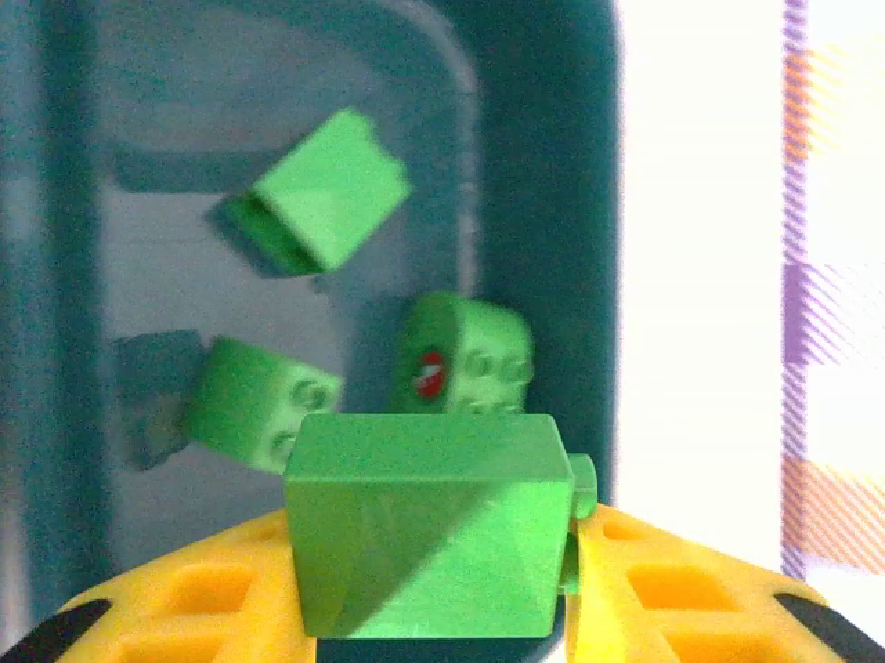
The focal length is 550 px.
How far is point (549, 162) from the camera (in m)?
0.198
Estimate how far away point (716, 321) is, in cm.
35.6
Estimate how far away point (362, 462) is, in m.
0.072
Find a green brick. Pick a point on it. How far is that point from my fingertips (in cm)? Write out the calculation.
Where the fingertips would meet: pixel (439, 538), depth: about 9.3 cm
Green brick: pixel (429, 521), depth: about 7.1 cm
Ahead = object depth - fingertip depth = 7.1 - 9.3 = -2.2 cm
Right of the fingertips: about -0.1 cm
Down from the fingertips: about -1.0 cm
Total distance = sqrt(ahead^2 + right^2 + down^2) = sqrt((-2.2)^2 + (-0.1)^2 + (-1.0)^2) = 2.4 cm
